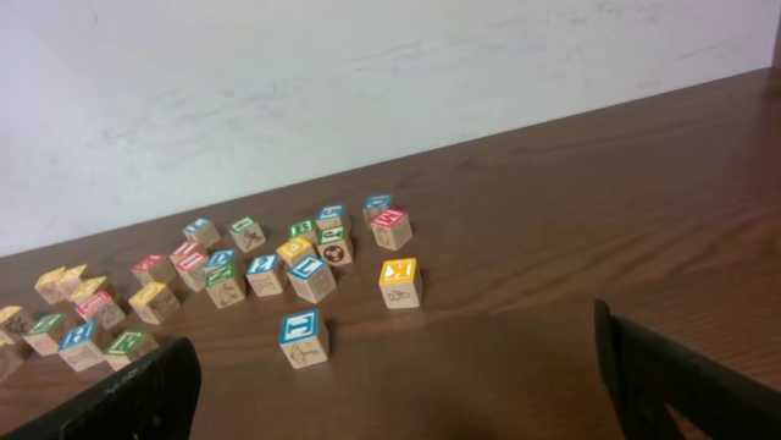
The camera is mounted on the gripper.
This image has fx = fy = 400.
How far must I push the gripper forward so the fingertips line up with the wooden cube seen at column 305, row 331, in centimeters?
about 17.1cm
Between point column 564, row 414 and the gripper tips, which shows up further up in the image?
the gripper tips
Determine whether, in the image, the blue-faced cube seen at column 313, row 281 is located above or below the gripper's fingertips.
above
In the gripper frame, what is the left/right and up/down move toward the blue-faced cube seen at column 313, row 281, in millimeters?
left by 70mm, down by 136mm
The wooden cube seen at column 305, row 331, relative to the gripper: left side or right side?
left
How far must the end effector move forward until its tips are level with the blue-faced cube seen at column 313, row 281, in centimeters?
about 23.8cm
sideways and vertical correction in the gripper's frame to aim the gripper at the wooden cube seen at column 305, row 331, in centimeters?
left by 6.4cm, down by 13.7cm
